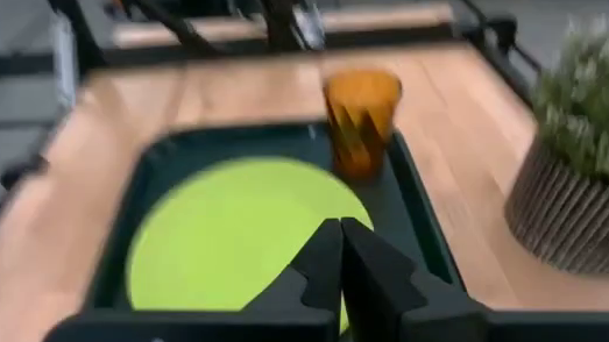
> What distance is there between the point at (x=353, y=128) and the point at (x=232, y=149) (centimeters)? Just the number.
18
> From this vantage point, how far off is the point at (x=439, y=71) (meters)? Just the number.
0.63
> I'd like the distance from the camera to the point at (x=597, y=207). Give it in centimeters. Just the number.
30
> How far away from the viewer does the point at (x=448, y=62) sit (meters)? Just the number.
0.65
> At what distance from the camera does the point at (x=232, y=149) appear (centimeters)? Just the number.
50
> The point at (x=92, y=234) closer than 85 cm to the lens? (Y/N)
Y
